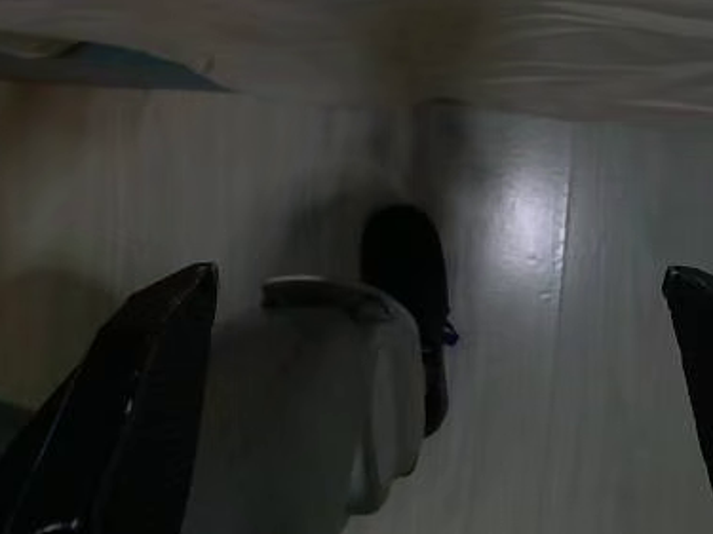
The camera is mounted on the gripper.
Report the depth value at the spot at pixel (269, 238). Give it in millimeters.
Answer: 668 mm
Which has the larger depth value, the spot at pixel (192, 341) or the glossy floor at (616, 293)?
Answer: the glossy floor at (616, 293)
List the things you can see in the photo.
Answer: A grey floor, a dark shoe-like item, a pale rounded object, pale draped material and two black gripper fingers.
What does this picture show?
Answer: It is a dim view, past black gripper fingers, of a grey floor with a dark shoe-like item beside a pale rounded object, and pale cloth or sheeting along the top.
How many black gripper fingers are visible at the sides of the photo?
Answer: Two gripper fingers.
